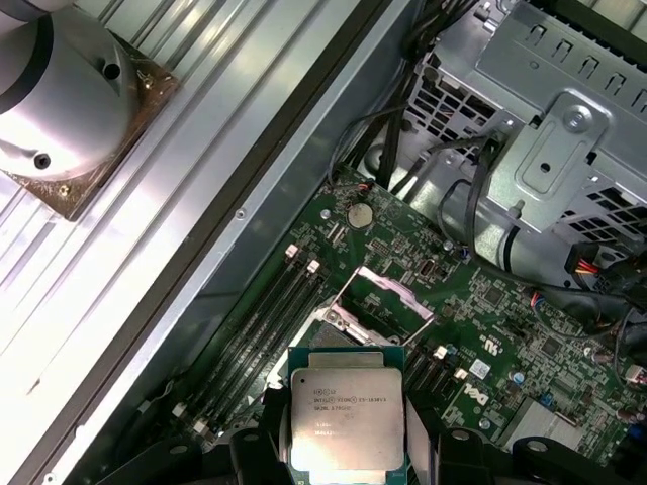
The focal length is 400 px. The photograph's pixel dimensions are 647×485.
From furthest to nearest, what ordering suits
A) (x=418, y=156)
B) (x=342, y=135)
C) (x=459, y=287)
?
(x=418, y=156) → (x=459, y=287) → (x=342, y=135)

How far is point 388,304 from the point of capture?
12.48 inches

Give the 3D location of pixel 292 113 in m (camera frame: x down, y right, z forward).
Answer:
(-0.060, -0.014, 0.178)

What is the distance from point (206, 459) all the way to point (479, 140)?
0.861 feet

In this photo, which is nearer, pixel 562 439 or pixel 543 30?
pixel 543 30

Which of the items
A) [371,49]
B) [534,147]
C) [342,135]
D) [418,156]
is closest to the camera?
[371,49]

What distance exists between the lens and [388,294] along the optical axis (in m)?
0.317

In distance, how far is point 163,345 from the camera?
0.177 metres

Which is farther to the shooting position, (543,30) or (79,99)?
(79,99)

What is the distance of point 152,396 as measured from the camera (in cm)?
28.4

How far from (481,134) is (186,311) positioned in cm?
23.3

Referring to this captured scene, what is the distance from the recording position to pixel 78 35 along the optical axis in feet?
0.985

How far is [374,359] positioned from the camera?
0.164 metres

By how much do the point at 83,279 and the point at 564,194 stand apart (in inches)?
14.44

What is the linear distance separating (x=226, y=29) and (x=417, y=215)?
233 millimetres

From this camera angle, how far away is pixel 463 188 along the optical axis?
0.335 meters

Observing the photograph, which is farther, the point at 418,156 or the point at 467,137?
the point at 418,156

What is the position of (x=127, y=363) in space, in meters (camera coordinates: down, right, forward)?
(0.049, -0.083, 0.169)

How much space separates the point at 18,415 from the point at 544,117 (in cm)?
45.4

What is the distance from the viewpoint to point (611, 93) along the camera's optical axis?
0.797 ft

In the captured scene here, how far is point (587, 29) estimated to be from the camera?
247 mm

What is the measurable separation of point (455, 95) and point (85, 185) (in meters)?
0.304

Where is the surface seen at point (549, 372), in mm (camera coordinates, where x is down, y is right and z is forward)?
(97, 176, 308)
